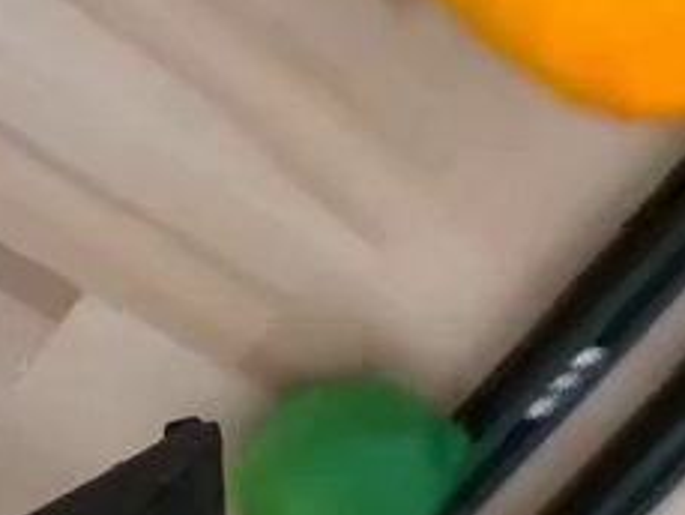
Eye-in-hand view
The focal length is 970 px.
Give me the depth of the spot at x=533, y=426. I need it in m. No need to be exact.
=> 0.30 m or so.
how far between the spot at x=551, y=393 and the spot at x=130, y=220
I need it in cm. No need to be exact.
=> 13 cm
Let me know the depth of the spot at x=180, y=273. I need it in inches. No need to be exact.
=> Estimated at 11 in.
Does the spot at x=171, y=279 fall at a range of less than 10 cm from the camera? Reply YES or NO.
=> NO
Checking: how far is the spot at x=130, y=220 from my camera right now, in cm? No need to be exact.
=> Around 27 cm.
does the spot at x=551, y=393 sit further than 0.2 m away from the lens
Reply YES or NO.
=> YES
